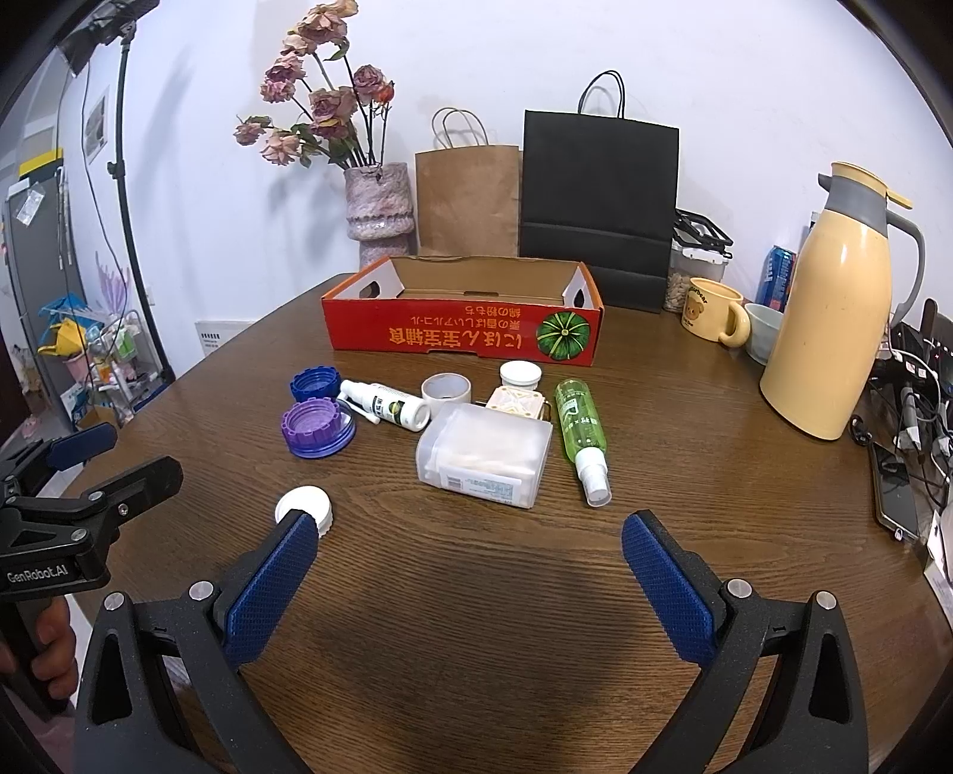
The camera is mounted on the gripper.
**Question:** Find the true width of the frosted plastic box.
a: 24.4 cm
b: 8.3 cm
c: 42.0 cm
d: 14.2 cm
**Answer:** b: 8.3 cm

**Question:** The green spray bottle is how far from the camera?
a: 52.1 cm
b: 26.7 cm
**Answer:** b: 26.7 cm

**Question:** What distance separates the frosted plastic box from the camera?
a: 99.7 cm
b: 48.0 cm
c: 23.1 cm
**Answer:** c: 23.1 cm

